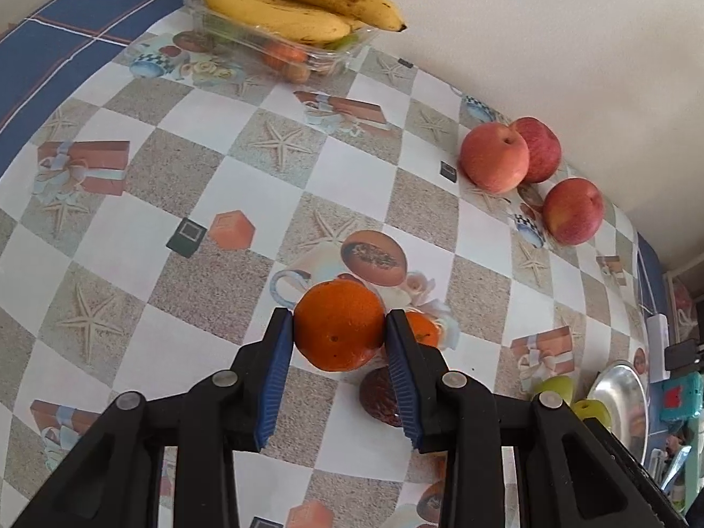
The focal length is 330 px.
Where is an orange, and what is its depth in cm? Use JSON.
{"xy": [339, 321], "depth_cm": 11.1}
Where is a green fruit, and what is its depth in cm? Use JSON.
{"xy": [559, 383], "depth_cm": 20.8}
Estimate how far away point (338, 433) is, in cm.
17.8
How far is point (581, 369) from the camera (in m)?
0.252
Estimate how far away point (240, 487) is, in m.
0.145
